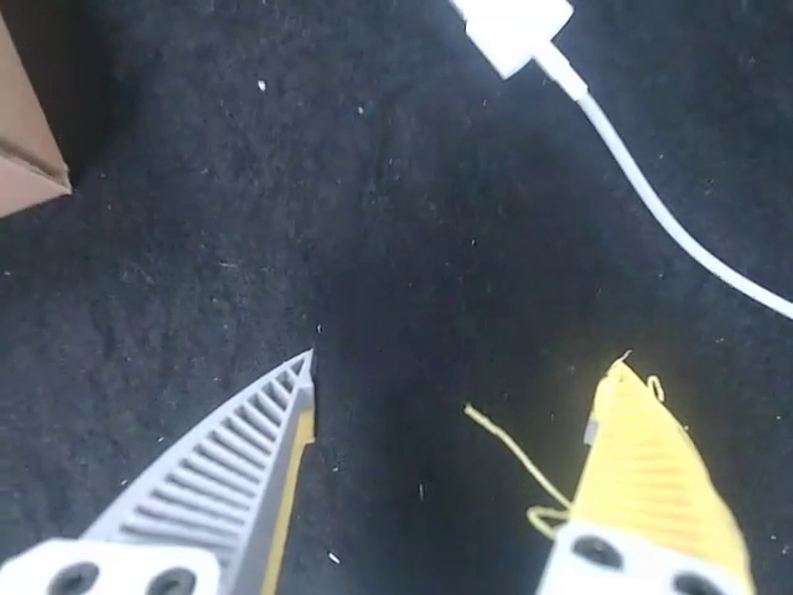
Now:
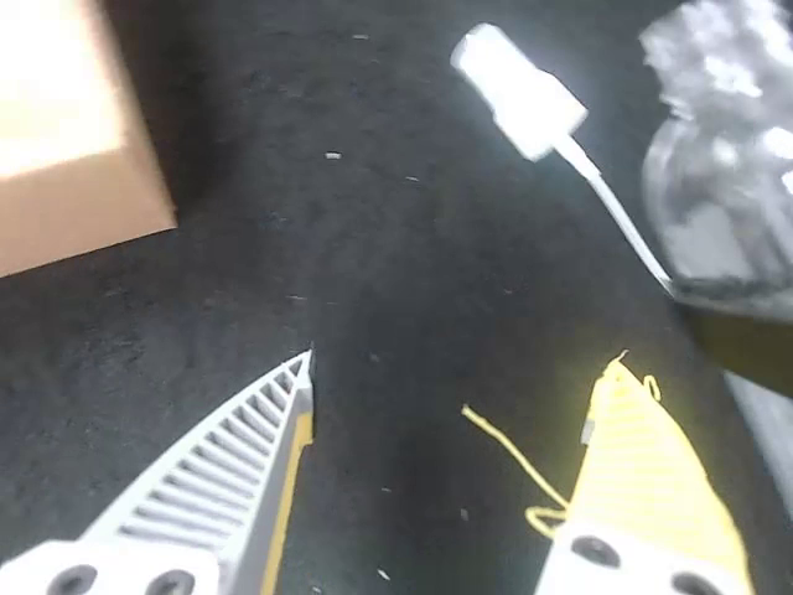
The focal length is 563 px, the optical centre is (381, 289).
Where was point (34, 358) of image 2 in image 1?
out of view
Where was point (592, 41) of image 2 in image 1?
out of view
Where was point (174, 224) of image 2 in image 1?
[68, 189]
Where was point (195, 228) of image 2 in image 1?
[96, 188]
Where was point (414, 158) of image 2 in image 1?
[362, 83]
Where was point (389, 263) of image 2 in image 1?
[335, 219]
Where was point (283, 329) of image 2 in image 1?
[213, 304]
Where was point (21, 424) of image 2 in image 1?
out of view
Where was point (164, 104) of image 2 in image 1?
[48, 29]
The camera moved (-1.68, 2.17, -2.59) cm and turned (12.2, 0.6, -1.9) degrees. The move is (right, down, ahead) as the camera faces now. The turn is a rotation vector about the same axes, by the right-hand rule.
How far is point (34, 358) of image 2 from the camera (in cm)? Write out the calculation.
In image 1: out of view, so can't triangulate
Depth by eye ≈ 15.9 cm
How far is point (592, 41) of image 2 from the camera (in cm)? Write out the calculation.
In image 1: out of view, so can't triangulate
Depth by eye ≈ 21.4 cm
